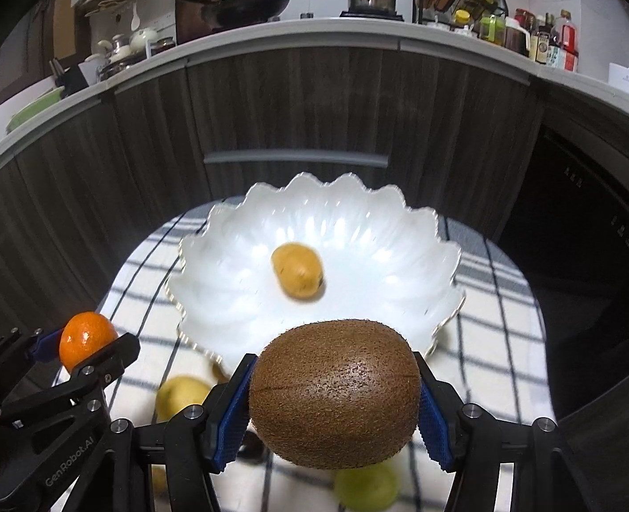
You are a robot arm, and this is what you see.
**So how far away from us is the cloth at 496,316 in this picture?**
About 10.2 in.

**Find the distance between the green fruit at 365,486 and the camera.**
Around 4.9 in.

**which one is more distant the spot at 146,322 or the lemon at 181,397**
The more distant is the spot at 146,322.

**I'd like to know which is nearer the camera: the kiwi at 334,394 or the spot at 214,88.**
I'd say the kiwi at 334,394.

**How much distance separates the camera from the bowl at 238,237?**
About 13.1 in from the camera.

